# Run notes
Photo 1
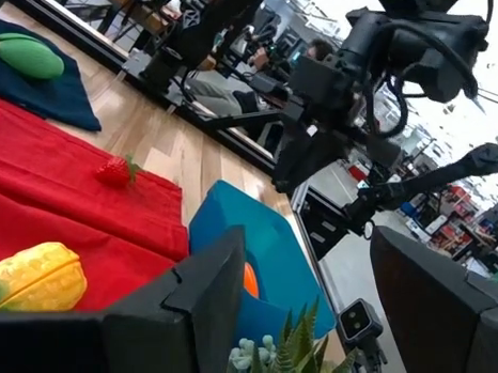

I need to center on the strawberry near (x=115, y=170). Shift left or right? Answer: left
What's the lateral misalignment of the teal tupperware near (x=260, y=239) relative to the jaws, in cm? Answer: left by 4.3 cm
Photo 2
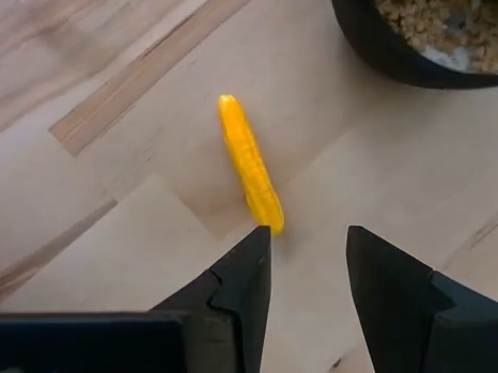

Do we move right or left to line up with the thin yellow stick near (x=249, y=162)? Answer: left
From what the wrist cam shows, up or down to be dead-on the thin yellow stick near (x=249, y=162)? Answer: up
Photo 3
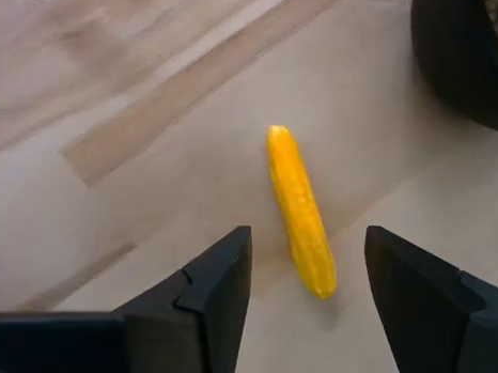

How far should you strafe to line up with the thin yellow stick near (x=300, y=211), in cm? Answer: left by 0.4 cm
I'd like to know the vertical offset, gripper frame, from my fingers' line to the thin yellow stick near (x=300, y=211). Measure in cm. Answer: up by 0.2 cm
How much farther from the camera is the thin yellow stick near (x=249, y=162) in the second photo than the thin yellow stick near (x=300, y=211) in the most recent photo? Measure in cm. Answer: 2.6 cm
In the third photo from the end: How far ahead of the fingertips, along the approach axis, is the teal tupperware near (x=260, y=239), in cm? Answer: 33.3 cm
